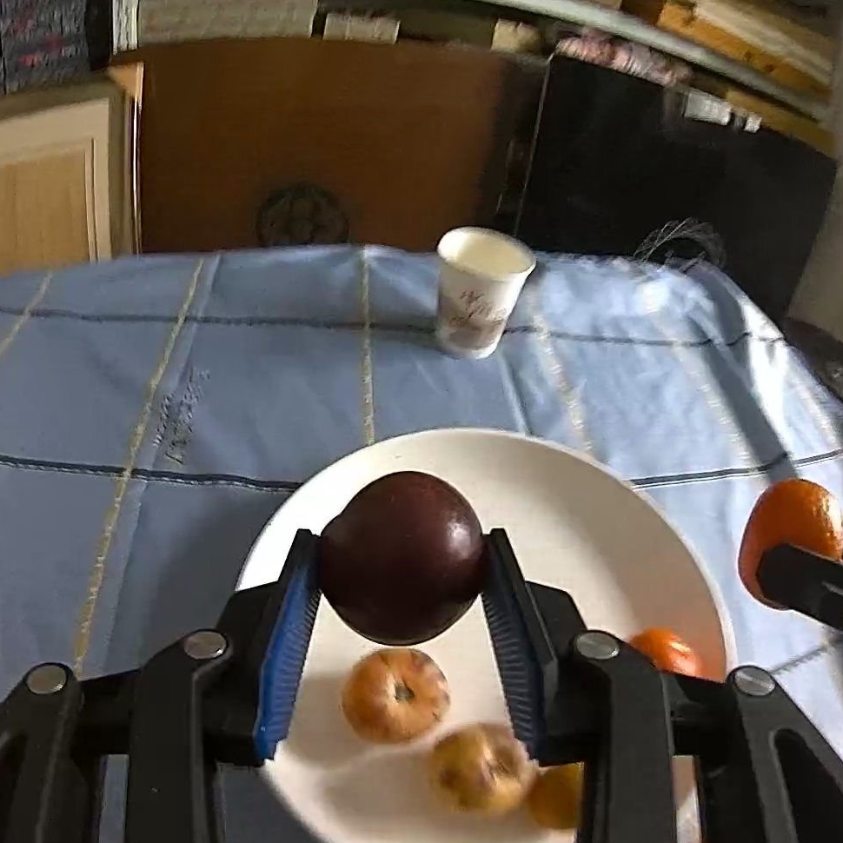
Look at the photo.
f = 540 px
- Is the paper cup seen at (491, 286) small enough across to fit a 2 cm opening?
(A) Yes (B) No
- (B)
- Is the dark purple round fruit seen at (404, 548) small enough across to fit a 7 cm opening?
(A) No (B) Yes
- (B)
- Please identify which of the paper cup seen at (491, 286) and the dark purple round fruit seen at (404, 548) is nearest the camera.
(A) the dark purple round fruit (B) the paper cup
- (A)
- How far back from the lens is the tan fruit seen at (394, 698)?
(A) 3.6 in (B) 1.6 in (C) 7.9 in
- (C)
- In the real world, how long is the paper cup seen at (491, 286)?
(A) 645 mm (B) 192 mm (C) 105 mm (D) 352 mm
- (C)
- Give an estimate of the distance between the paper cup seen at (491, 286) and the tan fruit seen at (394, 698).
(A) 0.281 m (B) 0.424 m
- (A)
